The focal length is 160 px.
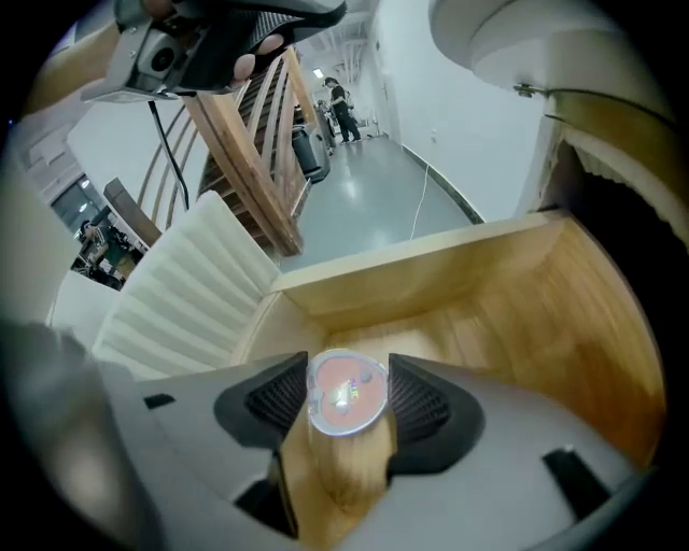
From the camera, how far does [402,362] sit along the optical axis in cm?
8.0

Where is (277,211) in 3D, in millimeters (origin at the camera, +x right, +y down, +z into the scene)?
(-414, -376, 870)

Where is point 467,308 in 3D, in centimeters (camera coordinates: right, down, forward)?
(12.1, 3.3, 14.2)

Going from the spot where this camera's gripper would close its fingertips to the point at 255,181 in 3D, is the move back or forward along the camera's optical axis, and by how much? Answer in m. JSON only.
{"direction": "forward", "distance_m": 0.604}

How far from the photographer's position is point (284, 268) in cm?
108.7

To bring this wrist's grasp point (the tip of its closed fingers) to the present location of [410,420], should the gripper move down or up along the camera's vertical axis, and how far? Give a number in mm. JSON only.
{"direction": "down", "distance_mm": 23}

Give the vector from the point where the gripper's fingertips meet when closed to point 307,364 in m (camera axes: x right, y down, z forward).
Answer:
(-0.019, 0.004, -0.011)

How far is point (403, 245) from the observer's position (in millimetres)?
102

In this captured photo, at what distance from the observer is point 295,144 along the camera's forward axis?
1.52 metres

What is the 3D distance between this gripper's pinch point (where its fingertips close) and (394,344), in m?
0.06

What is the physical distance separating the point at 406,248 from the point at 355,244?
97.7cm

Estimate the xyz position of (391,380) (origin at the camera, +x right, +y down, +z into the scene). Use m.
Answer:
(0.026, 0.064, 0.088)

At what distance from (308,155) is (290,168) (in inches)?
18.51

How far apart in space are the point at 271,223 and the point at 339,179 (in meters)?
1.28

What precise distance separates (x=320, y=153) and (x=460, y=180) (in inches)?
68.31

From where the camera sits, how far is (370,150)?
2357 millimetres

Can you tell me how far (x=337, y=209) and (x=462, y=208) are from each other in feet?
3.28

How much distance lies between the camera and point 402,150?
6.811ft

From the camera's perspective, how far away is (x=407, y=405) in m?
0.07

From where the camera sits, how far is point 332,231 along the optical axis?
1.20 metres

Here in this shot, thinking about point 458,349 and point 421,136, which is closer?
point 458,349

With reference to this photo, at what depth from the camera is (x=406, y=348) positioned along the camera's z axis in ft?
0.46

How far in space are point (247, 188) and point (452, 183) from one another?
1400 mm

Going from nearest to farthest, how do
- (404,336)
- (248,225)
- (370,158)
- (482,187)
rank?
(404,336)
(482,187)
(248,225)
(370,158)

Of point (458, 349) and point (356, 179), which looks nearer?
point (458, 349)

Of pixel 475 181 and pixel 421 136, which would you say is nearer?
pixel 475 181

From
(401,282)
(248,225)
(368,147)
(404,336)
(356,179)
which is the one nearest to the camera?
(401,282)
